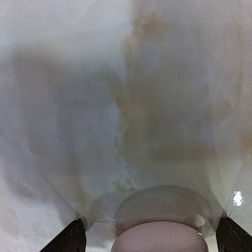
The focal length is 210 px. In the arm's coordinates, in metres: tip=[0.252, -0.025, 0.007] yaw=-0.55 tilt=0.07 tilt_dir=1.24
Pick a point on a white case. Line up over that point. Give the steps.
White case: at (160, 250)
Going straight down, the gripper lands at: (151, 231)
Error right in the picture ~ 0.003 m
Error up in the picture ~ 0.012 m, after correcting for the viewing angle (in raw pixels, the point is below the landing spot)
Picture right, in the arm's axes = (cos(yaw), sin(yaw)) = (cos(-0.55), sin(-0.55)) = (0.853, -0.523)
Picture up, in the arm's axes = (-sin(yaw), cos(yaw)) = (0.523, 0.853)
Move = error right * picture right + error up * picture up = 0.003 * (0.853, -0.523) + 0.012 * (0.523, 0.853) = (0.009, 0.009) m
New position = tip + move = (0.252, -0.025) + (0.009, 0.009) = (0.261, -0.016) m
Length of the move = sqrt(0.009**2 + 0.009**2) = 0.013 m
Already lined up (within 0.02 m)? 0.013 < 0.02, so yes
